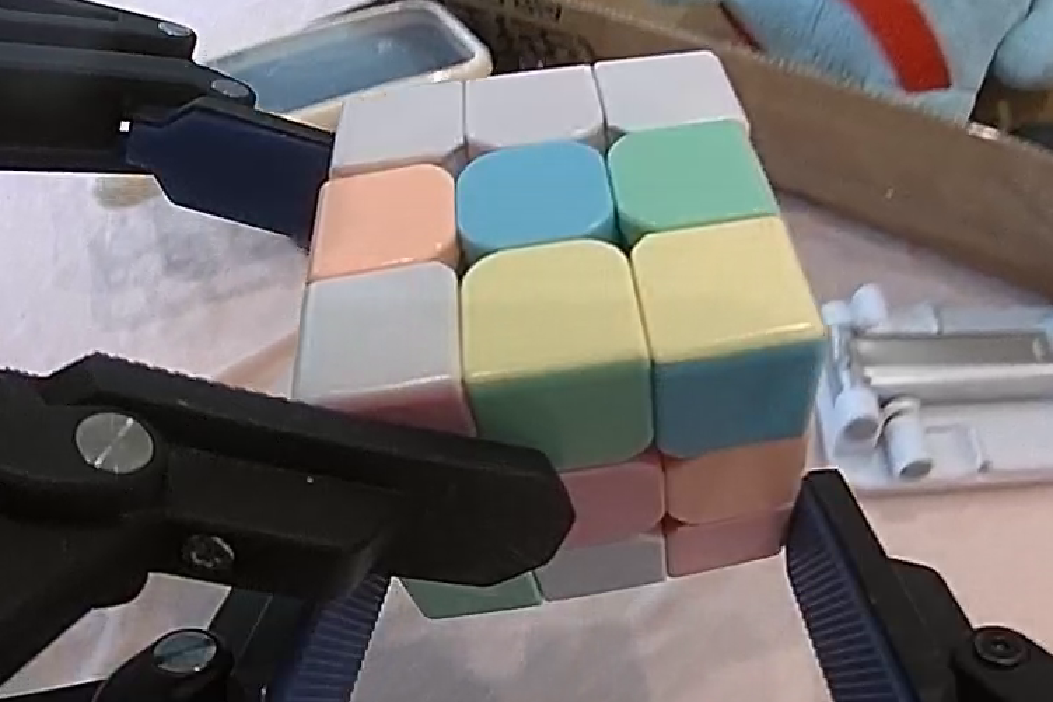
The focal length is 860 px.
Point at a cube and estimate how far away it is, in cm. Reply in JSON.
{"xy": [562, 299], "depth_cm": 8.8}
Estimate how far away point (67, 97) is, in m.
0.113
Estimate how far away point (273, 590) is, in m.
0.073
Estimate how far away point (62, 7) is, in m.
0.129
